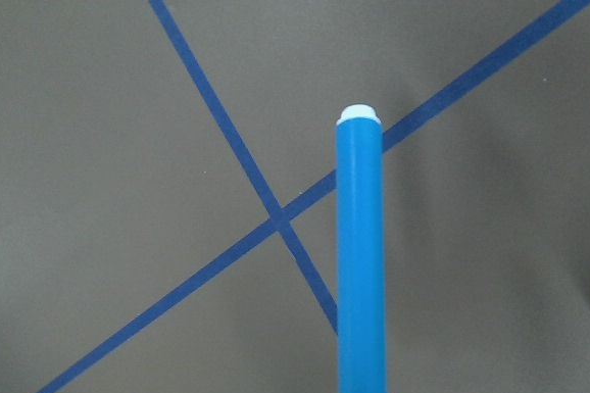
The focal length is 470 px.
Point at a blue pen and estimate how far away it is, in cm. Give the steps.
Position in the image: (359, 287)
Opposite edges: (338, 297), (384, 296)
Size in pixels = √((384 - 338)² + (297 - 296)²) = 46 px
Real size ≈ 1.4 cm
Depth = focal length × real size / size in pixels = 470 × 1.4 / 46 = 14.3 cm
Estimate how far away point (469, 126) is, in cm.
26.2
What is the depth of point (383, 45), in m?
0.28
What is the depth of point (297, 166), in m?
0.30
